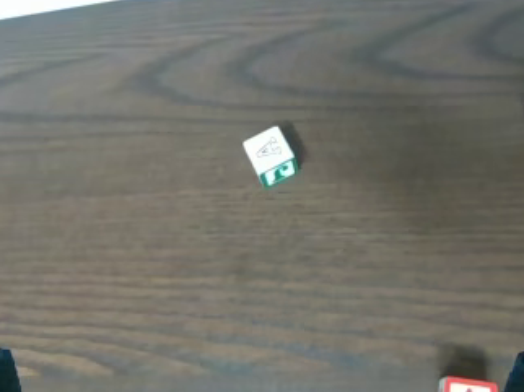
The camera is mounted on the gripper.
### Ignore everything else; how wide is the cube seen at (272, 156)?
approximately 2.9cm

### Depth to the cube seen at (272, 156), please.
approximately 39.1cm

